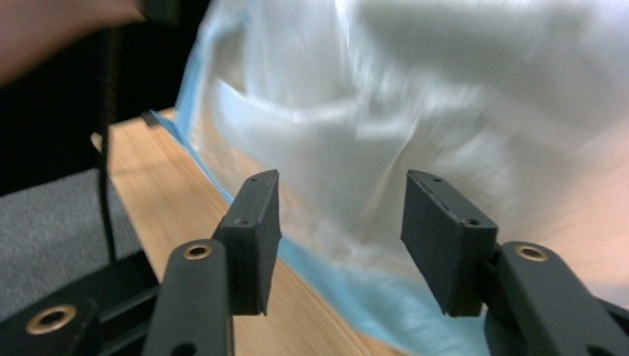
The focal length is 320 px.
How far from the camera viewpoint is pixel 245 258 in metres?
0.08

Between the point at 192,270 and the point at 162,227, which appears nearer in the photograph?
the point at 192,270

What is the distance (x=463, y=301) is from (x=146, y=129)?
456 mm

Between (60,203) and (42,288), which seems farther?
(60,203)

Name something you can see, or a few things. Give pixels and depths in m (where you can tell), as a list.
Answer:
- blurred bag [414,111]
- black cable [104,187]
- table [184,215]: 0.303 m

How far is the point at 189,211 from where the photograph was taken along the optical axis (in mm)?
308

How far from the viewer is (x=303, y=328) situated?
0.708 ft

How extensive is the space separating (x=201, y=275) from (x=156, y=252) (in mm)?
237

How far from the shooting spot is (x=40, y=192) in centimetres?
124.6

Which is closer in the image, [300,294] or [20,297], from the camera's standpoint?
[300,294]

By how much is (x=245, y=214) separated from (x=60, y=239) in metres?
1.29

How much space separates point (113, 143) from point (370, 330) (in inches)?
15.10

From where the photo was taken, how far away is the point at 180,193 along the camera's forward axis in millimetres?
329

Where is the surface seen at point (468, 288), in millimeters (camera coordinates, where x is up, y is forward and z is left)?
(-27, 77, -37)

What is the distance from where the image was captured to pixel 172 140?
1.362ft

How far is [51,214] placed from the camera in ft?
3.79

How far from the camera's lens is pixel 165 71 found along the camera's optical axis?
44.70 inches

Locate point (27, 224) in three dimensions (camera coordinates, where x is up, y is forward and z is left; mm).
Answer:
(-161, 1111, 993)
